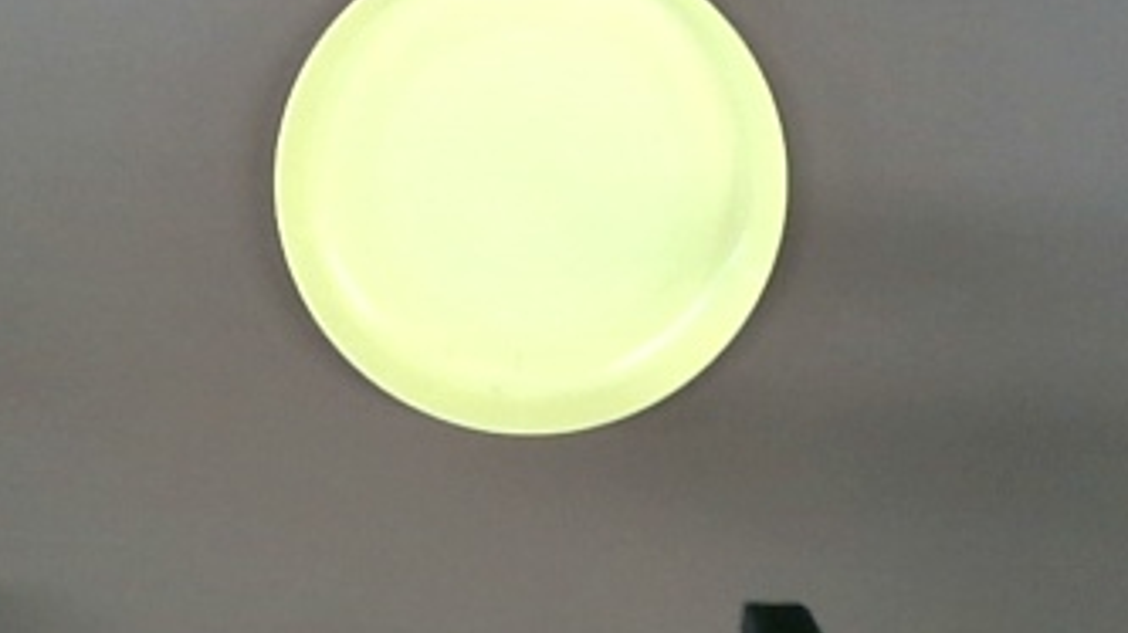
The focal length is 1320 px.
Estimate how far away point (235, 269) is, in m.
0.502
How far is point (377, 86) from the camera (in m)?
0.482
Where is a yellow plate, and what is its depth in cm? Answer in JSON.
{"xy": [533, 140], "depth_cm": 48.6}
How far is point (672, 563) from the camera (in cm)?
50.8
